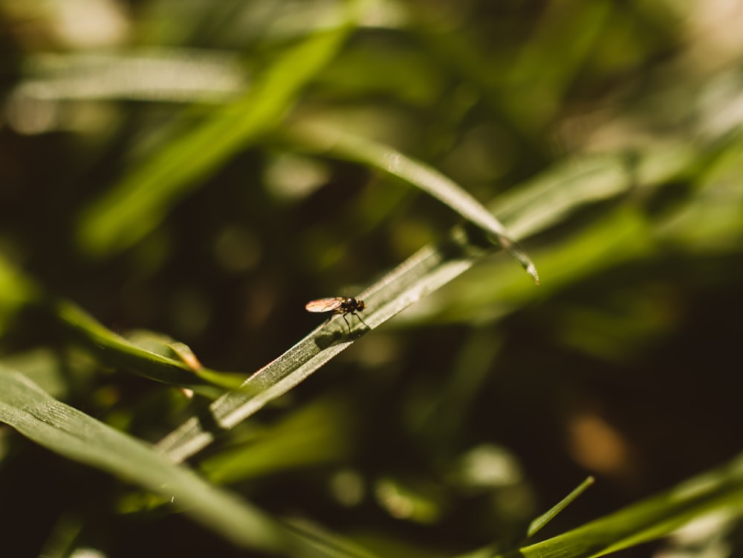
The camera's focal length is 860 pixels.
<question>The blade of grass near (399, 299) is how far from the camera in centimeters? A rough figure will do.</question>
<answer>6 centimeters</answer>
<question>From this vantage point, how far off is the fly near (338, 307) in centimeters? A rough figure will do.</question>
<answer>6 centimeters</answer>
